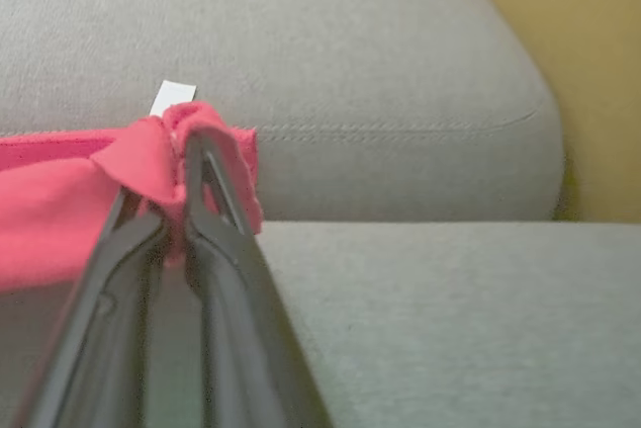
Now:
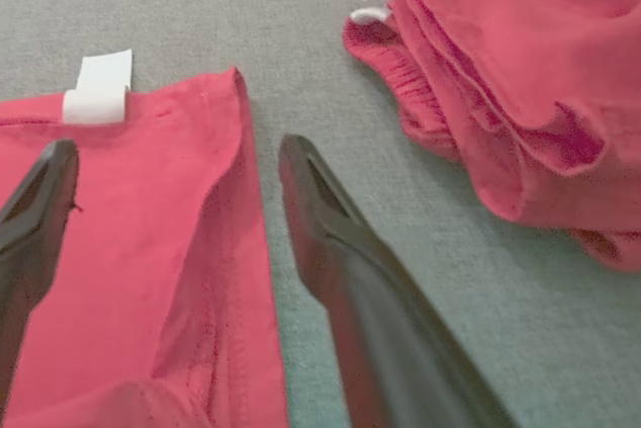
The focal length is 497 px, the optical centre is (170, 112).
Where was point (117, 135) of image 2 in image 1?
out of view
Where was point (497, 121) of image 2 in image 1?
out of view
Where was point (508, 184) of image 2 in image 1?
out of view
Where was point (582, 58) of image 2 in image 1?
out of view
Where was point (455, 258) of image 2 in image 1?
out of view
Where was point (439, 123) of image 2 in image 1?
out of view
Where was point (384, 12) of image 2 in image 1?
out of view
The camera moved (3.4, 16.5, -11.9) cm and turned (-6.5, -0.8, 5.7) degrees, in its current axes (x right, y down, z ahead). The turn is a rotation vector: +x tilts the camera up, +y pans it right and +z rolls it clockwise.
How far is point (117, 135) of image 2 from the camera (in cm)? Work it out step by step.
In image 1: out of view, so can't triangulate
Depth by eye ≈ 20.7 cm
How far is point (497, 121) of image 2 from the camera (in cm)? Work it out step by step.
In image 1: out of view, so can't triangulate
Depth by eye ≈ 15.5 cm
